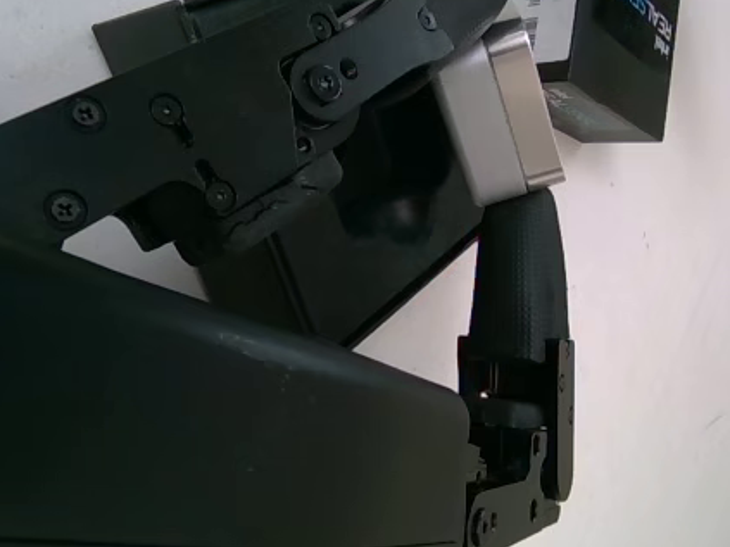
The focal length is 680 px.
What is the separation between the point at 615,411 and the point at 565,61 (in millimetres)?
209

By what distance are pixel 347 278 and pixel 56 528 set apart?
0.356ft

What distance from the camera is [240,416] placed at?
0.225ft

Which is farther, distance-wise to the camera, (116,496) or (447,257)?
(447,257)

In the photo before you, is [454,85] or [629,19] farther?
[629,19]

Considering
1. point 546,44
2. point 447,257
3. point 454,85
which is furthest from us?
point 546,44

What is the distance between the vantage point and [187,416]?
0.065m

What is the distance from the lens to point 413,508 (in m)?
0.087

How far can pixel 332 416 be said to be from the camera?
76mm

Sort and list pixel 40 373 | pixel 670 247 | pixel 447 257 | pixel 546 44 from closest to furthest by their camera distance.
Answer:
pixel 40 373
pixel 447 257
pixel 546 44
pixel 670 247

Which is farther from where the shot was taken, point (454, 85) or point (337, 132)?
point (454, 85)

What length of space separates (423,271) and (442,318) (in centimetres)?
7.0

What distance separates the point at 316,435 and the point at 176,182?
0.033 m

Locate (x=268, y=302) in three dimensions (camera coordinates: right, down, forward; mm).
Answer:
(-22, 6, 158)

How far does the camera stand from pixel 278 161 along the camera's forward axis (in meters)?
0.086

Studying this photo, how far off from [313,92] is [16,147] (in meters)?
0.036

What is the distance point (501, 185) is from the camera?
130mm

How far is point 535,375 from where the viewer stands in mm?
125

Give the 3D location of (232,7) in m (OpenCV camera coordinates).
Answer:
(-0.026, -0.051, 0.130)

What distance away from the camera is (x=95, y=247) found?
156 millimetres

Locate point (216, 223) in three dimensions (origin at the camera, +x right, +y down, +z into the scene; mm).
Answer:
(-18, -6, 85)

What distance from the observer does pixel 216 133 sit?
0.266ft
